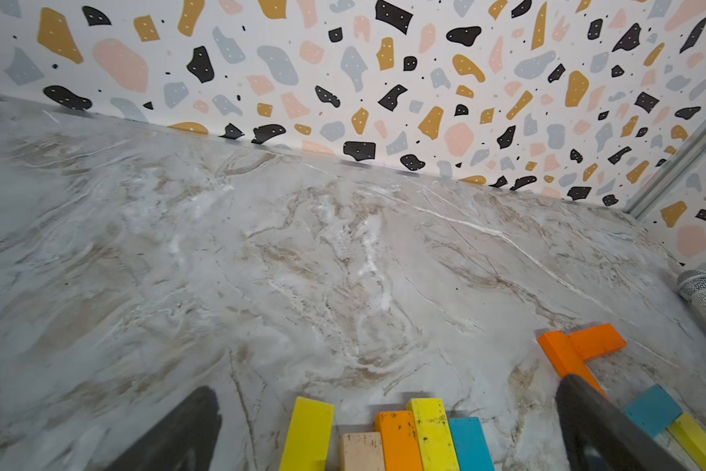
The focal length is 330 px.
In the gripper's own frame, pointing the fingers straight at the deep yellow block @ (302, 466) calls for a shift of 48 millimeters left and 146 millimeters down.
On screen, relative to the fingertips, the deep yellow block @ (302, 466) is lower.
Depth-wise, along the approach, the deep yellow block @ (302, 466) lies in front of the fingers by 59 millimeters.
